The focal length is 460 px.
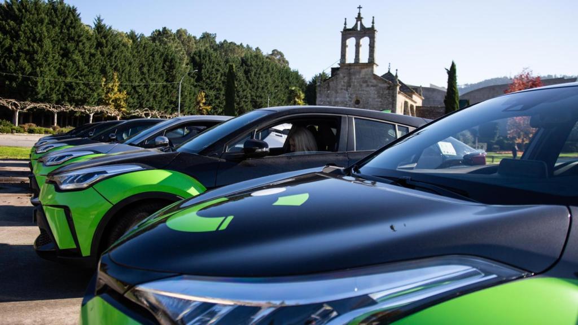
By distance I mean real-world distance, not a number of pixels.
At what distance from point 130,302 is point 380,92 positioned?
5748 cm

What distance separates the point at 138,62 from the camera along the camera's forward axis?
5778 centimetres

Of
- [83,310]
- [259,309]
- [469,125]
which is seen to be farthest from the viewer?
[469,125]

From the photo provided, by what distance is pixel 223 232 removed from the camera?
1.46 metres

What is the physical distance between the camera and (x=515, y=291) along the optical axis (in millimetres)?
1072

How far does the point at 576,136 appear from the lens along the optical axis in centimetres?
187

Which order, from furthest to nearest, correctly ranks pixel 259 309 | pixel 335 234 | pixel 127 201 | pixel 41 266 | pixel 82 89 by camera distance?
pixel 82 89 > pixel 41 266 > pixel 127 201 > pixel 335 234 > pixel 259 309

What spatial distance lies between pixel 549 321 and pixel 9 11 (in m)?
52.1

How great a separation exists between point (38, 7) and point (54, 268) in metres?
48.7

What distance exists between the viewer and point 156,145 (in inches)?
224

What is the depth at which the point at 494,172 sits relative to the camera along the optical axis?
6.19 ft

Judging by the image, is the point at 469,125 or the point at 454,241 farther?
the point at 469,125

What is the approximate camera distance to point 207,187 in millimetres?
3982

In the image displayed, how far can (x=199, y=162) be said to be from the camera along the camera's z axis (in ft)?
13.4

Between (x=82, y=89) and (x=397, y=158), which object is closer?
(x=397, y=158)

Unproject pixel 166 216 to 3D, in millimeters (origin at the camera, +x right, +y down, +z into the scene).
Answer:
(-499, 222, 1896)

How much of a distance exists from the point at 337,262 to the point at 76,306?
2.99 m

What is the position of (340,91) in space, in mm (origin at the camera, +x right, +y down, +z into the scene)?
(6450, -8847, 57969)

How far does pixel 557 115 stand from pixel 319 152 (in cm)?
271

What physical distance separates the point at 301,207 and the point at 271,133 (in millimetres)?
3401

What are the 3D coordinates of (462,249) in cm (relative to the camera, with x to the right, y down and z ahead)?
(45, 22, 119)

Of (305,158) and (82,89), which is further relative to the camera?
(82,89)

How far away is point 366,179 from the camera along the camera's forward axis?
2.09m
